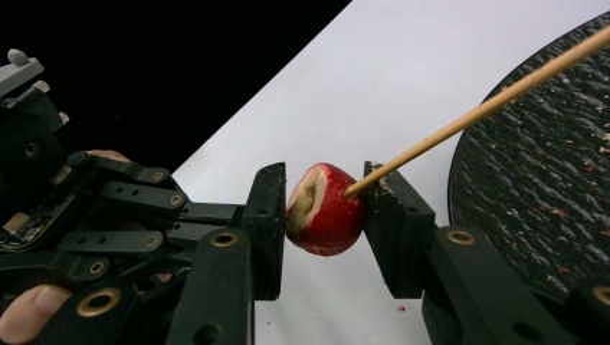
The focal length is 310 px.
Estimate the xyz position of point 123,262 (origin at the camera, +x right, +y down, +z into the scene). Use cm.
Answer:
(-8.0, 4.0, 13.7)

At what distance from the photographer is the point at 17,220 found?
145mm

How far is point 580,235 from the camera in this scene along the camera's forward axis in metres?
0.12

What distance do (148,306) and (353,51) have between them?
0.34 metres

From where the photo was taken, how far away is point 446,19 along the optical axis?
0.914ft

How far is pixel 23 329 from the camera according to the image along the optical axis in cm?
12.1

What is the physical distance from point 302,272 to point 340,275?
0.098 feet

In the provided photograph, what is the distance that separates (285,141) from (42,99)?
0.20 m

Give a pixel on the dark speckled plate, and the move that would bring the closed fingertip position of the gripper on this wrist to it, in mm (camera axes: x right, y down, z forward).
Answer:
(531, 194), offset (93, 4, 26)

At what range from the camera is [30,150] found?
5.84 inches

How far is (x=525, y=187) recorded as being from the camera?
142mm

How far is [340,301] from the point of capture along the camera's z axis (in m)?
0.18

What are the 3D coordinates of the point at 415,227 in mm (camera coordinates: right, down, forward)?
(25, 13, 71)

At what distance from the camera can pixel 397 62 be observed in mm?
284

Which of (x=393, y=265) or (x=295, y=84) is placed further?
(x=295, y=84)

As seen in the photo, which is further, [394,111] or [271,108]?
[271,108]

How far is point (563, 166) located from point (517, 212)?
1.19 inches

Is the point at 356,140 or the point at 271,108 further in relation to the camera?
the point at 271,108
